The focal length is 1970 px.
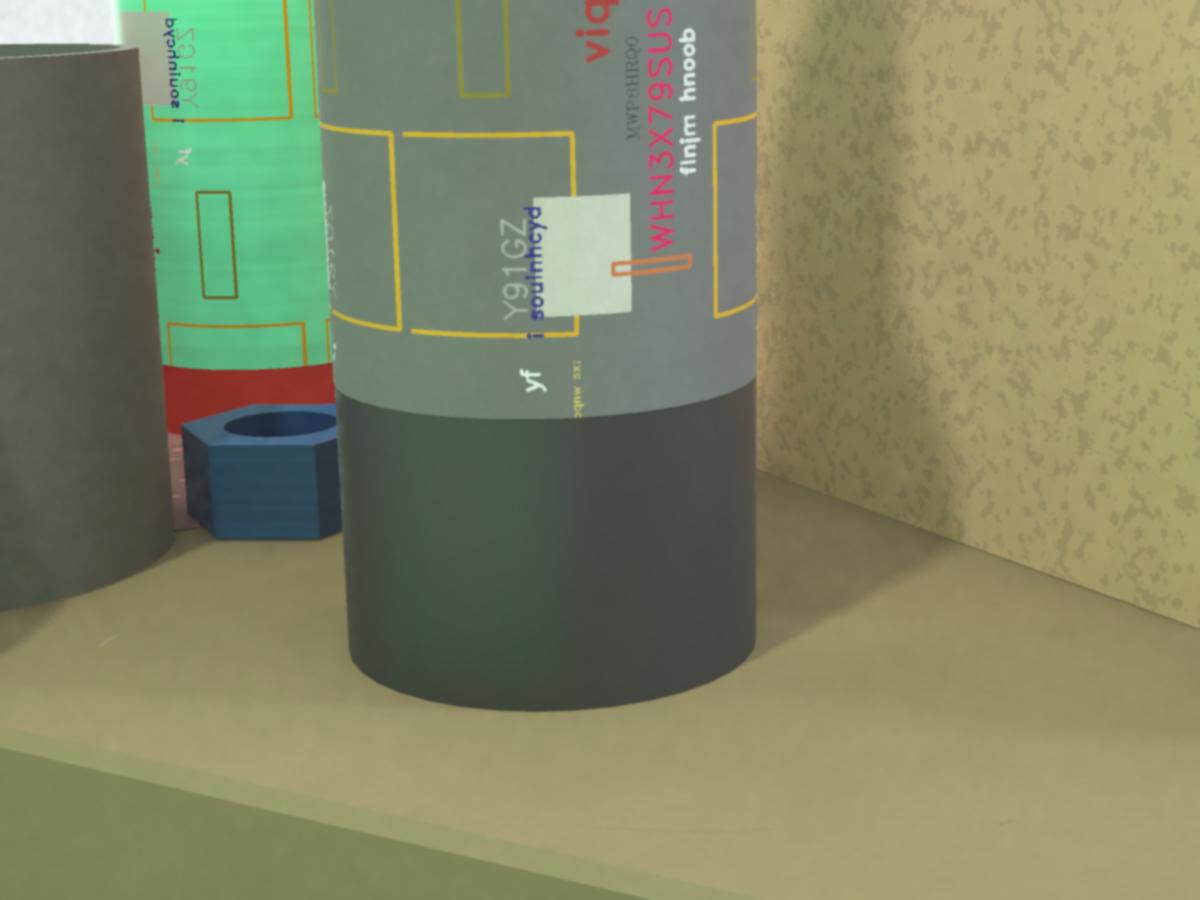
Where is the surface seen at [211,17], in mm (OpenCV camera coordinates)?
(-78, -87, 395)

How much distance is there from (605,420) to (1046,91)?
0.316 feet

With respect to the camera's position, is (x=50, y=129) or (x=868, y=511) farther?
(x=868, y=511)

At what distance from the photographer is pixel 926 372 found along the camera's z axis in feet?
1.096

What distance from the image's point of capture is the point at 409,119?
24.7 centimetres

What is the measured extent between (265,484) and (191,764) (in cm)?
9.9

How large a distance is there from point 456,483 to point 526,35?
0.191 ft

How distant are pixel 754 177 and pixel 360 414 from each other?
2.46 inches

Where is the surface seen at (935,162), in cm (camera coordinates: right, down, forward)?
(5.5, -4.7, 32.4)

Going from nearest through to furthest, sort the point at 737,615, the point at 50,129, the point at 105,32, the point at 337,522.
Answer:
1. the point at 737,615
2. the point at 50,129
3. the point at 337,522
4. the point at 105,32

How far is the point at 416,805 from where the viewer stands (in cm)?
23.3

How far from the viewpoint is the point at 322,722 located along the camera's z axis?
25.9 cm

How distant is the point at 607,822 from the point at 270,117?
0.217 metres

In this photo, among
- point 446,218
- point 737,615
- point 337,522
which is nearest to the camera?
point 446,218

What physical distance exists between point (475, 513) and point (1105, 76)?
4.53 inches

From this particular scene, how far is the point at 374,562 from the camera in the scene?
26.8 cm

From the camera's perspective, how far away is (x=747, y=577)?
0.909 feet

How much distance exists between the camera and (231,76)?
0.398 meters

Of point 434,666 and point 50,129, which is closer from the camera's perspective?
point 434,666

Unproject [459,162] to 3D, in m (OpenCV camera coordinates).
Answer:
(-0.018, -0.036, 0.245)

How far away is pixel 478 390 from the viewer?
9.92 inches

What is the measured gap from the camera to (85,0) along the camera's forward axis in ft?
14.925

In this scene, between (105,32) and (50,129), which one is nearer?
(50,129)
